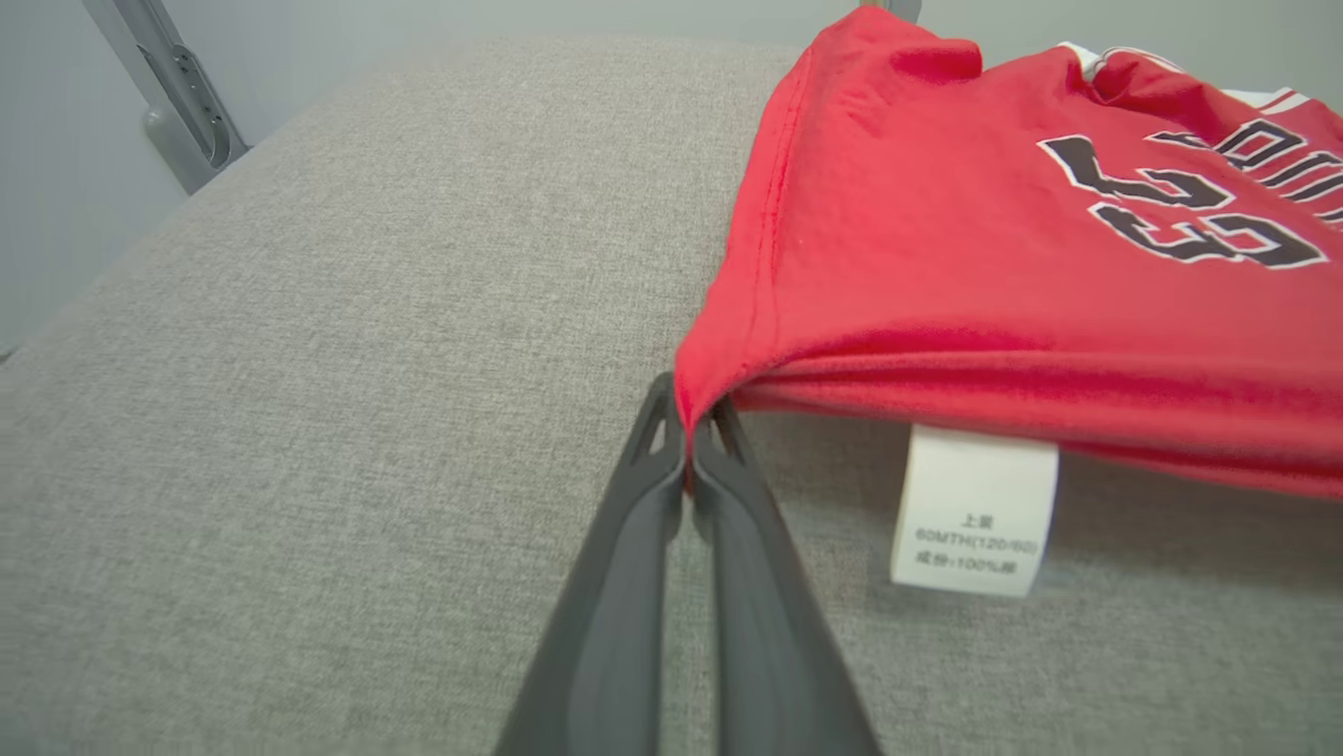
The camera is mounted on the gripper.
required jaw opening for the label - 29 mm
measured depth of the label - 100 mm
